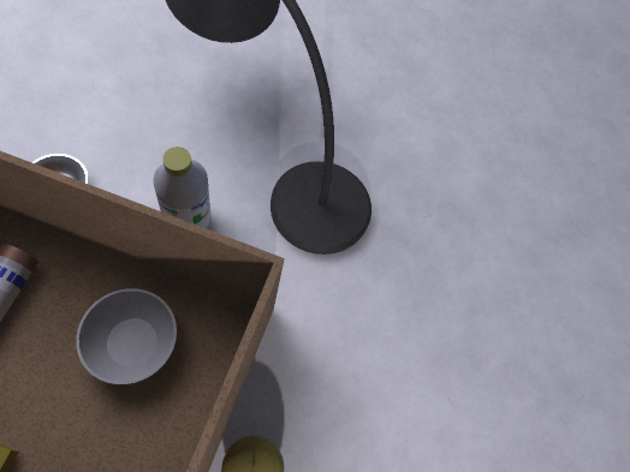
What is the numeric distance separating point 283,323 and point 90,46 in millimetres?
513

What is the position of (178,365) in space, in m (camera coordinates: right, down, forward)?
(-0.159, 0.152, 0.654)

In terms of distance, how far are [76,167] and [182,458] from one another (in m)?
0.39

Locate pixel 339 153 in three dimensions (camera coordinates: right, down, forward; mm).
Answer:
(36, -121, 808)

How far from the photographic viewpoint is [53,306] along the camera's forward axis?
26.11 inches

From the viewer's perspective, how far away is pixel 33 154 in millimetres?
745

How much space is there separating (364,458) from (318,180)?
354 millimetres

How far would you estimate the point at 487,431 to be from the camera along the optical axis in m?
0.67

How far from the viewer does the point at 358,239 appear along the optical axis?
29.30 inches

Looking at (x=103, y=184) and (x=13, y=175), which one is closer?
(x=13, y=175)

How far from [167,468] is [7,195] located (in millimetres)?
361

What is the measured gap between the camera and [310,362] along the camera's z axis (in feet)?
2.23

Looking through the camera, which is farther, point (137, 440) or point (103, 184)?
point (103, 184)

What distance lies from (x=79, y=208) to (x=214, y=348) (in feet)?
0.73

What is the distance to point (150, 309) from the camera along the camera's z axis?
66.1 centimetres

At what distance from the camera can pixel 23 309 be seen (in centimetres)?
65.8

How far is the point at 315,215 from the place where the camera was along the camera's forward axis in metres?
0.74

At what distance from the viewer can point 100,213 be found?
1.933ft

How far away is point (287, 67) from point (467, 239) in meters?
0.38

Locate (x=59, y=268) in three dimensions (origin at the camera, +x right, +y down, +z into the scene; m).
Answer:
(-0.314, 0.040, 0.683)
